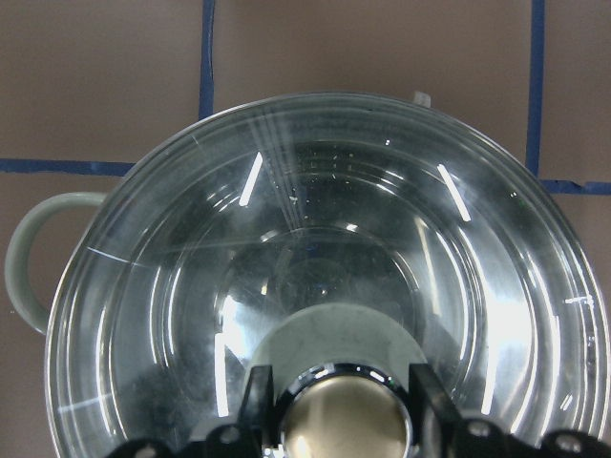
<question>Is distance camera to the knob near <344, 433> smaller than 6cm?</question>
<answer>nope</answer>
<question>What distance is pixel <375, 124> from the camera at? In cm, please.</question>
<answer>19.9</answer>
<question>how much behind pixel <544, 352> is pixel <10, 396>
In cm, please.</question>
<answer>11.9</answer>
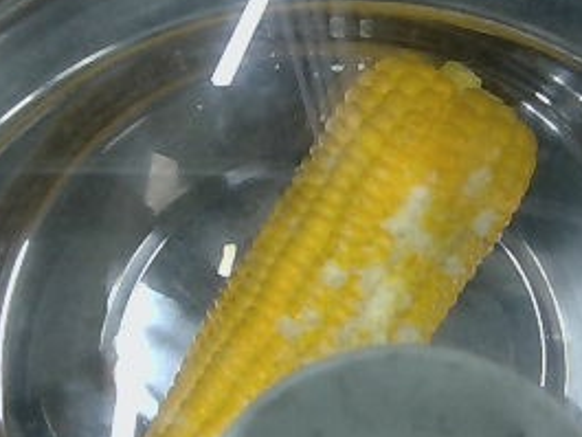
<question>Is distance camera to pixel <374, 135> smaller than 10cm?</question>
<answer>nope</answer>
<question>What distance is pixel <471, 319> from the camera at? In cm, please.</question>
<answer>30.1</answer>
<question>how much behind pixel <310, 398> is pixel <1, 249>
In cm, please.</question>
<answer>8.1</answer>
